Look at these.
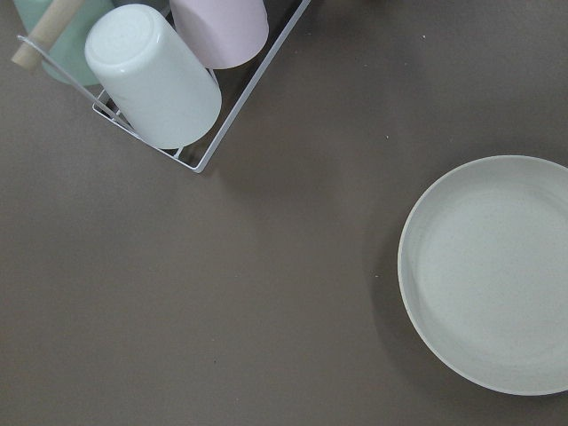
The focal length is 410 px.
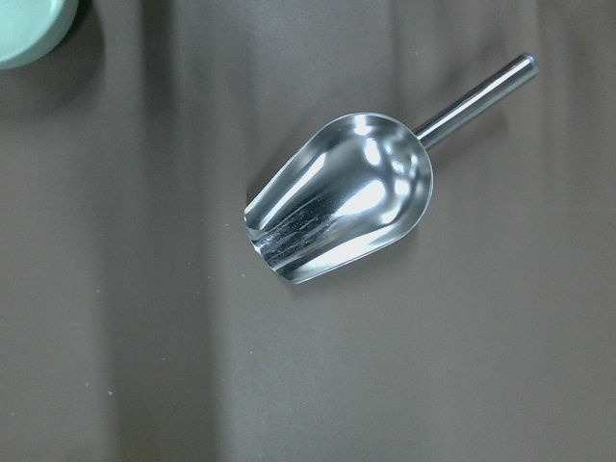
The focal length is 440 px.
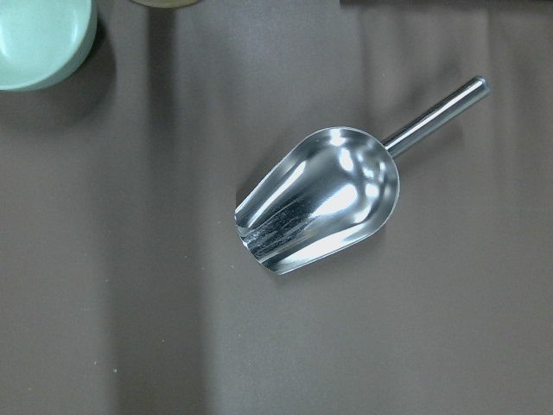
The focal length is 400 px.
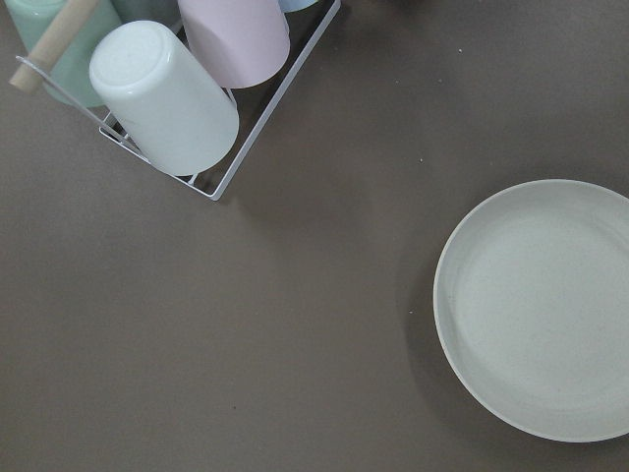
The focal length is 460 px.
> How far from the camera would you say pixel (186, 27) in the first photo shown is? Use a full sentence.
From where the picture was taken, pixel (186, 27) in the first photo shown is about 0.303 meters away.
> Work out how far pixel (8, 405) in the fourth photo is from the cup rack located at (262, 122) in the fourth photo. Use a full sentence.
The segment joining pixel (8, 405) in the fourth photo and the cup rack located at (262, 122) in the fourth photo has a length of 0.338 meters.
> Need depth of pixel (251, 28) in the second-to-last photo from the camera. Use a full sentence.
Pixel (251, 28) in the second-to-last photo has a depth from the camera of 0.370 meters.
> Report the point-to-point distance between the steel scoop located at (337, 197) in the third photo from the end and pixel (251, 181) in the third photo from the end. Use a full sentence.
Measured in 3D, the distance from the steel scoop located at (337, 197) in the third photo from the end to pixel (251, 181) in the third photo from the end is 0.071 meters.
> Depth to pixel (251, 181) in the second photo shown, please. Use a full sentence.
Measured from the camera, pixel (251, 181) in the second photo shown is 0.360 meters away.
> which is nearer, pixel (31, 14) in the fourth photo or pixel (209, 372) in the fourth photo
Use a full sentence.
Comparing how far pixel (31, 14) in the fourth photo and pixel (209, 372) in the fourth photo are from the camera, the nearer is pixel (31, 14) in the fourth photo.
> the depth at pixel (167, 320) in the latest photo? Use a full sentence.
The camera depth at pixel (167, 320) in the latest photo is 0.401 meters.
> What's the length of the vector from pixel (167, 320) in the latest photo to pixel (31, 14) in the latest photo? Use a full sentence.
The Euclidean distance from pixel (167, 320) in the latest photo to pixel (31, 14) in the latest photo measures 0.247 meters.
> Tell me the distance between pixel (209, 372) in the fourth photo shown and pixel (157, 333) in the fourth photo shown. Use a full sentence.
From pixel (209, 372) in the fourth photo shown to pixel (157, 333) in the fourth photo shown it is 0.058 meters.
